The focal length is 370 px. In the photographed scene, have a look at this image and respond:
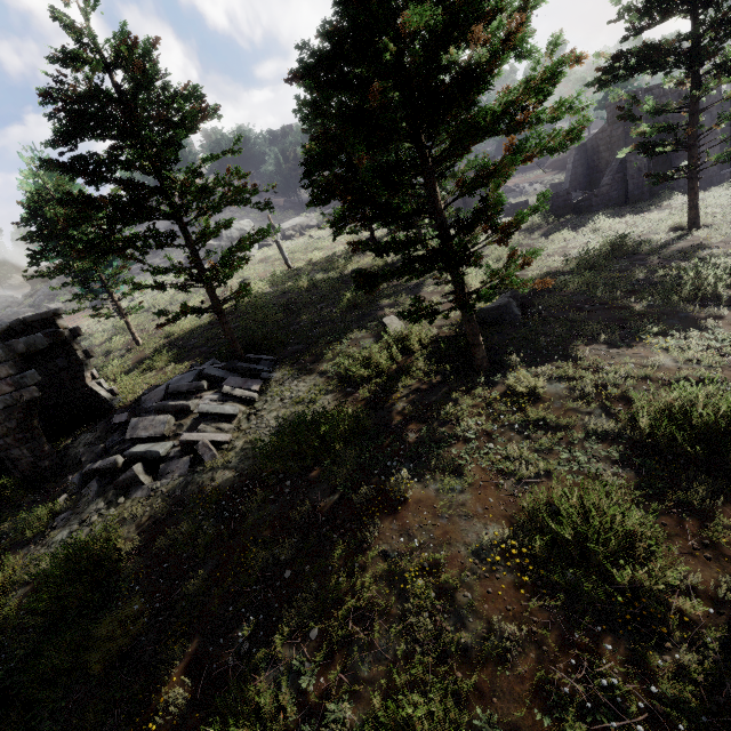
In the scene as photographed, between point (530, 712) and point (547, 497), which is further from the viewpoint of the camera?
point (547, 497)

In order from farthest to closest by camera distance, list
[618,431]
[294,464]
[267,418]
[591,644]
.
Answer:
[267,418]
[294,464]
[618,431]
[591,644]

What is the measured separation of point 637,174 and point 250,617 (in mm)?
28898

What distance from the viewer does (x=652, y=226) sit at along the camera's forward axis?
16906 mm

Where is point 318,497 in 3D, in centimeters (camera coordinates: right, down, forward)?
(-92, 257, 713)

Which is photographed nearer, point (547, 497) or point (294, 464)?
point (547, 497)

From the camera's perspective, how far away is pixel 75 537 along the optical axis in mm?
8086

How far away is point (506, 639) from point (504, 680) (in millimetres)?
388

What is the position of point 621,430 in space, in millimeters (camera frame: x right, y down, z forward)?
(4533, 1141, 6461)

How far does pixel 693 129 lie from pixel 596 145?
20482 mm

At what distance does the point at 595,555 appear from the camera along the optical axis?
15.0 feet

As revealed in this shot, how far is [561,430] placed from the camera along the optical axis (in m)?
6.88

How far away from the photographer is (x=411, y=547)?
5.50 metres

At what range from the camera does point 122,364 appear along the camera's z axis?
18.9 m

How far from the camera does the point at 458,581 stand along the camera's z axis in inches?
186

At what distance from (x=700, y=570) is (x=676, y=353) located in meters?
5.12

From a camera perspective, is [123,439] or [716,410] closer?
[716,410]

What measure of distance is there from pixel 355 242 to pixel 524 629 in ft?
25.8

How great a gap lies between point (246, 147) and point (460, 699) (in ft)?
271

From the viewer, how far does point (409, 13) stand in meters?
4.82

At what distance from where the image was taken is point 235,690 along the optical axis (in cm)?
445

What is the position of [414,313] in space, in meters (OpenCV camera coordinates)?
(1.14, -1.22, 8.59)

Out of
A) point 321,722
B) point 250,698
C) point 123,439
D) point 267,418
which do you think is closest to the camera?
point 321,722
